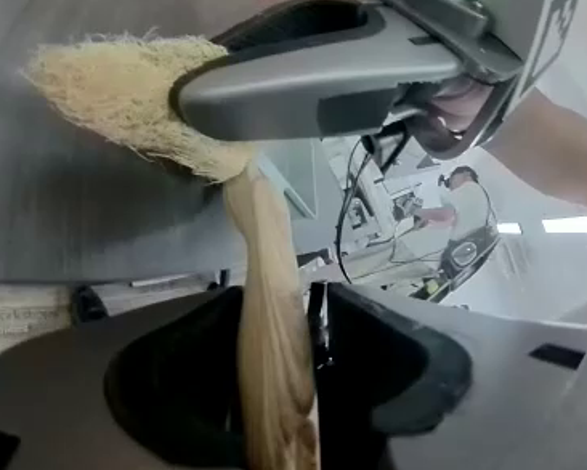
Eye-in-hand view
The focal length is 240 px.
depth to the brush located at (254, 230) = 0.090 metres.
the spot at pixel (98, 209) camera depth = 0.084 metres.
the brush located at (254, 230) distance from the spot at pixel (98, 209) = 0.067 metres.
